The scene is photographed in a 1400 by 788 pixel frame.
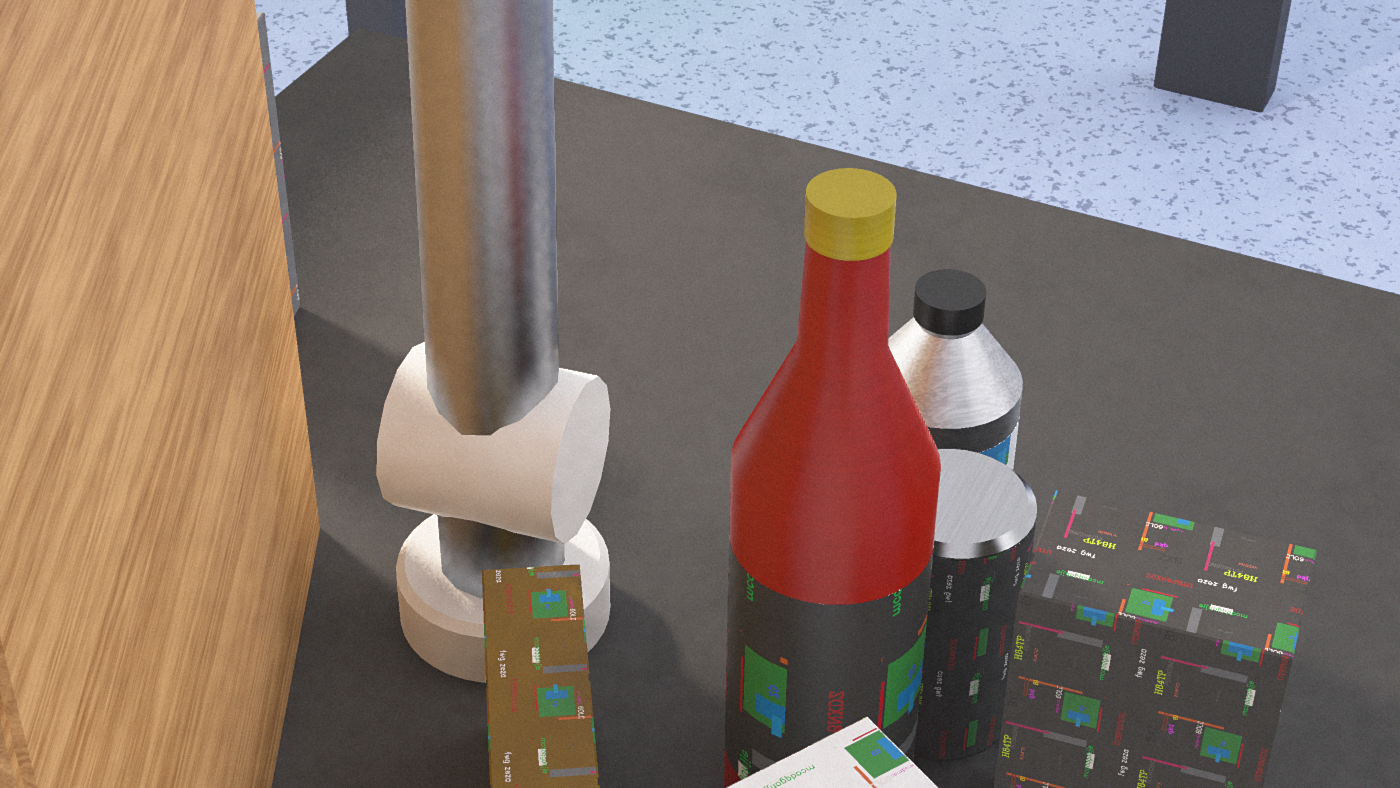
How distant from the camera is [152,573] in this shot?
29.21 inches

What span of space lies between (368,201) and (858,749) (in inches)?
25.44

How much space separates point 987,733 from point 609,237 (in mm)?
422

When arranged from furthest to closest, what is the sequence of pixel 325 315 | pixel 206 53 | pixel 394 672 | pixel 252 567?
pixel 325 315
pixel 394 672
pixel 252 567
pixel 206 53

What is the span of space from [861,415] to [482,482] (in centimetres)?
20.9

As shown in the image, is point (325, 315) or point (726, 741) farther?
point (325, 315)

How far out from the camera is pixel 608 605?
1030 millimetres

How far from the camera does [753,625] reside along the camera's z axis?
0.856 meters

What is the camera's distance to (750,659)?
86.8 cm

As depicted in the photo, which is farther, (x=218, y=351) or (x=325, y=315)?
(x=325, y=315)

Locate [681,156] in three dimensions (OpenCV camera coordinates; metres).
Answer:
(-0.011, -0.138, 1.345)

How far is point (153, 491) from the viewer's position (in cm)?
74.3

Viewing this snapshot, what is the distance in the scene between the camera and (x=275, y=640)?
3.178 ft

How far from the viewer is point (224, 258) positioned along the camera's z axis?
0.857m

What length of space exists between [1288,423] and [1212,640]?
37.0cm

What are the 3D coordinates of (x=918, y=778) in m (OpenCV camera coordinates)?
(0.070, 0.122, 0.738)

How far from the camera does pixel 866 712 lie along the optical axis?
0.869m

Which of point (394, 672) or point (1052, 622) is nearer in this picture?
point (1052, 622)

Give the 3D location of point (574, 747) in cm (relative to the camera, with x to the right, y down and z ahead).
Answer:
(-4.6, 13.0, 85.5)

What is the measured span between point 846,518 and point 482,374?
18.9cm

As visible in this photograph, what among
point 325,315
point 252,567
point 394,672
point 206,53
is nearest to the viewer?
point 206,53

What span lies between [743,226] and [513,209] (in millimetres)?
416

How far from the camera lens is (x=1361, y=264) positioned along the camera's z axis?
2.556 meters
